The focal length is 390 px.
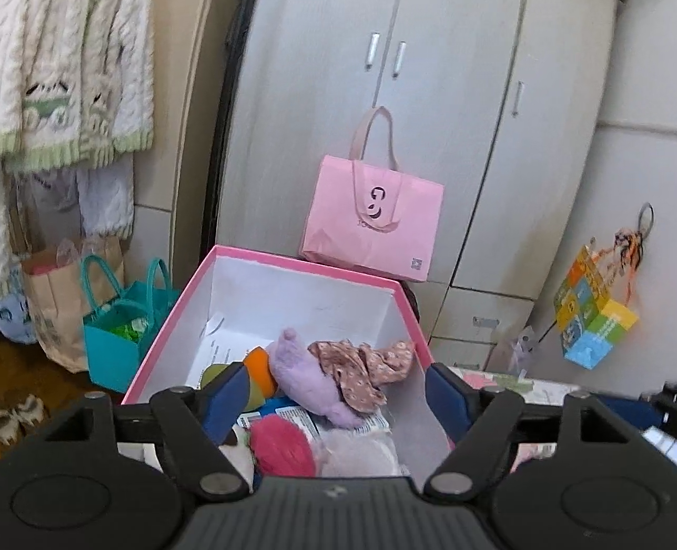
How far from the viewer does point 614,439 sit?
0.07m

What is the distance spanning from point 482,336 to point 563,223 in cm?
47.1

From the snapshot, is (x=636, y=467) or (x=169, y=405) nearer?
(x=636, y=467)

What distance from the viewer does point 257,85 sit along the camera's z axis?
90.7 cm

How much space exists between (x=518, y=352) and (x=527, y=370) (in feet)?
0.25

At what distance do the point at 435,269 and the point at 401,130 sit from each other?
423mm

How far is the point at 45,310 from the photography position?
32.41 inches

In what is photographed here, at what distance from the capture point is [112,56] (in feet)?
2.50

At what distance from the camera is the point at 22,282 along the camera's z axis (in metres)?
0.85

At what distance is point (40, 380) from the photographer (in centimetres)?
98.7

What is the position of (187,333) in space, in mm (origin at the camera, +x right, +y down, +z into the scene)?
(-136, 52, 333)

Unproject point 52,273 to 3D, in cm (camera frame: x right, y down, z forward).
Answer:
(-72.7, -0.4, 80.9)

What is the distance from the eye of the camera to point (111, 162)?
2.936 ft

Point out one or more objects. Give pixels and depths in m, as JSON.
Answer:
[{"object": "pink box", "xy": [171, 317], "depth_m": 0.271}, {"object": "pink bag", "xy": [374, 219], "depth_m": 0.952}, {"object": "fluffy pink ball", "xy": [282, 451], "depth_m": 0.235}, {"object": "purple plush toy", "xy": [300, 375], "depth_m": 0.313}, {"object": "wardrobe", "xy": [461, 111], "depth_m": 0.963}, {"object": "flowery pink cloth", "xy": [363, 369], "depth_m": 0.319}]

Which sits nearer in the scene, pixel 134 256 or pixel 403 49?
pixel 403 49

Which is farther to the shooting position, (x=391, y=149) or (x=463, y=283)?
(x=463, y=283)

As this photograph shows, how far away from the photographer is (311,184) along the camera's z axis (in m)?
1.03

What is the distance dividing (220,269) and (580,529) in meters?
0.41
